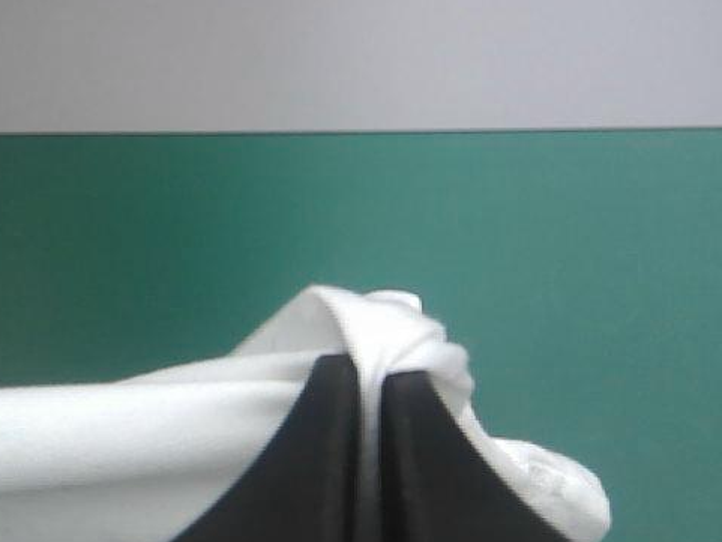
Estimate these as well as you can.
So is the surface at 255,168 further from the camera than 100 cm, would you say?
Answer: No
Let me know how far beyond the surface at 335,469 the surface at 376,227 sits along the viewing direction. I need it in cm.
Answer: Around 44.7 cm
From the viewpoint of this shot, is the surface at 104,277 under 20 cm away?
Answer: No
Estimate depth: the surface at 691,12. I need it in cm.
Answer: Around 60.0 cm
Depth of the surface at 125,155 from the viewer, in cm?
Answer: Around 57.8 cm
